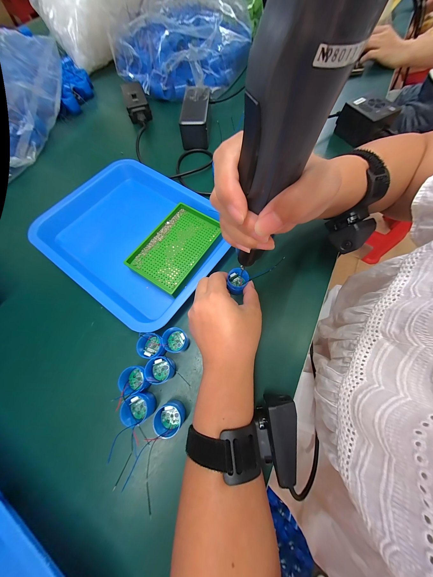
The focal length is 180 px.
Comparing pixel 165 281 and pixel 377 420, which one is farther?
pixel 165 281

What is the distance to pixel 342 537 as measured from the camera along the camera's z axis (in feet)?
0.549

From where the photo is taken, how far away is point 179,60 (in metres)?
0.412

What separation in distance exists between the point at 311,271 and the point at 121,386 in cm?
28.6

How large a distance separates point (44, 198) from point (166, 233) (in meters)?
0.336

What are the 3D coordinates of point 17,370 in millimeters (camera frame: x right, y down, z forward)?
(-284, 118, 263)

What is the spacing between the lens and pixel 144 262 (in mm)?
275

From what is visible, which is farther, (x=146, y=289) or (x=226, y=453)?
(x=146, y=289)

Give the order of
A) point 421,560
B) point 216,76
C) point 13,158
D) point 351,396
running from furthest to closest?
point 216,76 → point 13,158 → point 351,396 → point 421,560

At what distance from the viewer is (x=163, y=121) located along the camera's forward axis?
0.506m

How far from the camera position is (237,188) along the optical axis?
111 millimetres

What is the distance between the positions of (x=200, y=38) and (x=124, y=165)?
38.2cm

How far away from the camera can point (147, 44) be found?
42.4cm

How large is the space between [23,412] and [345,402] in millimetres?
383

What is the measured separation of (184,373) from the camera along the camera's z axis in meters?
0.234

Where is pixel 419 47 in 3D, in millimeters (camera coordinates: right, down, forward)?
(504, -599, 456)

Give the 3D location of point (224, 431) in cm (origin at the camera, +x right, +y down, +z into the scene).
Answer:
(0.7, 12.3, 15.8)

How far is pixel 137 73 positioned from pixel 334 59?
0.658m

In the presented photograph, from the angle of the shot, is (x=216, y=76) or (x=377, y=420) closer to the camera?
(x=377, y=420)

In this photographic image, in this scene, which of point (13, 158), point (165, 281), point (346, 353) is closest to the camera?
point (346, 353)

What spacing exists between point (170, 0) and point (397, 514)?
2.885 ft

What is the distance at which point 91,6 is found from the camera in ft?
1.461

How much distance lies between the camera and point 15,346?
275mm
